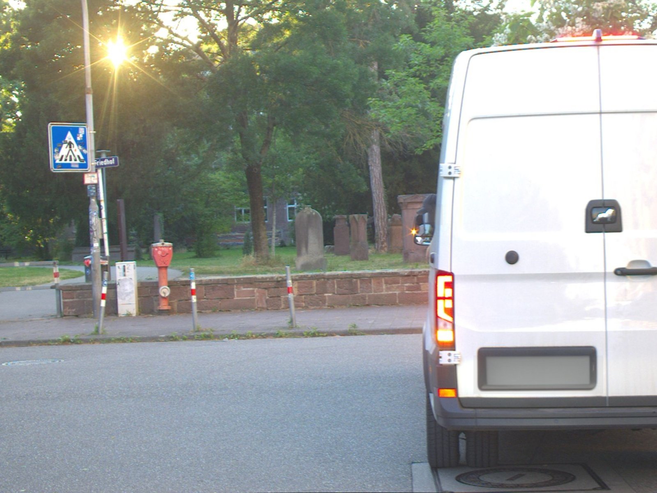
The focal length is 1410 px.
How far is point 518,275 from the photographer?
25.2 feet

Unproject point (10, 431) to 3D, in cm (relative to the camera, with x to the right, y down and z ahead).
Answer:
(-256, 148, 1137)

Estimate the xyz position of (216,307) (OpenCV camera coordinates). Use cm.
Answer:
(-195, 106, 2455)

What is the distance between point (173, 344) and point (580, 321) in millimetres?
13238

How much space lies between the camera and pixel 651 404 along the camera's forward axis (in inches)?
300

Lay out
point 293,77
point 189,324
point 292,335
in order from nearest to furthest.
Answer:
point 292,335 → point 189,324 → point 293,77

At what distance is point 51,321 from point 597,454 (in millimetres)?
16419

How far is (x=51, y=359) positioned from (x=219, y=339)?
3.23 m

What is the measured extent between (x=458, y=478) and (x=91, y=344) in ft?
44.9

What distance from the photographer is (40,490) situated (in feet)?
28.1

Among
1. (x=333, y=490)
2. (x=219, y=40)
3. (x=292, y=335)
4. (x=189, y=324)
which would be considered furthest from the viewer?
(x=219, y=40)

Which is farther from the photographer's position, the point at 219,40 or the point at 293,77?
the point at 219,40

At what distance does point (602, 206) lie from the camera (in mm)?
7672

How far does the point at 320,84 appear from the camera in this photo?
40.4 m

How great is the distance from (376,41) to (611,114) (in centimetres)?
3640

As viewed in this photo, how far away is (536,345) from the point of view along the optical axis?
7.70 metres

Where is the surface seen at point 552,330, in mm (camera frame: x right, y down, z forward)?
(1225, 455, 7693)

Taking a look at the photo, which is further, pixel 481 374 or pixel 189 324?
pixel 189 324

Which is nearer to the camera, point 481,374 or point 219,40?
point 481,374

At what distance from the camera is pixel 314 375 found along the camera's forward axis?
48.9 feet

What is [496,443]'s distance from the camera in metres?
8.58

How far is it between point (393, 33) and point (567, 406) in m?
39.2

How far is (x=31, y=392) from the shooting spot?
47.3ft
